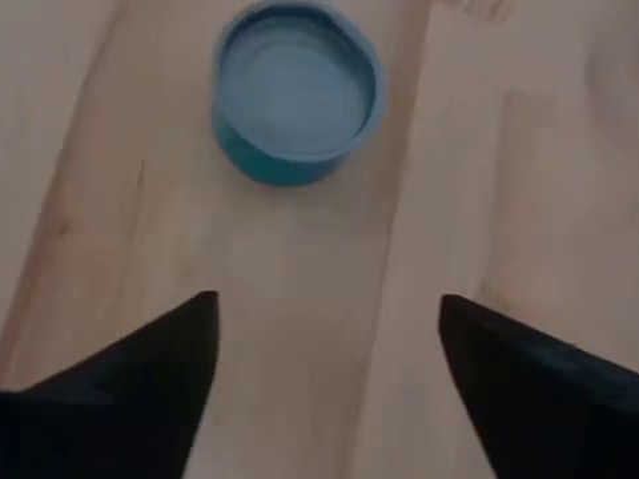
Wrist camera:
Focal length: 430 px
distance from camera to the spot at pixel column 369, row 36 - 0.21 m
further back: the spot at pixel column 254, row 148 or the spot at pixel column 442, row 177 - The spot at pixel column 442, row 177
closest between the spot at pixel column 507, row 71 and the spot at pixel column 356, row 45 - The spot at pixel column 356, row 45
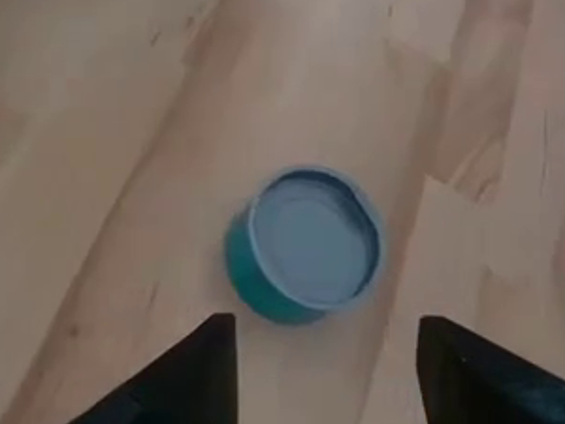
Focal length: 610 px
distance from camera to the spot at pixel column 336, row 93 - 0.34 m
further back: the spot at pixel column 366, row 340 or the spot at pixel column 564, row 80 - The spot at pixel column 564, row 80
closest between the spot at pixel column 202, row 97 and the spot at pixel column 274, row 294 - The spot at pixel column 274, row 294
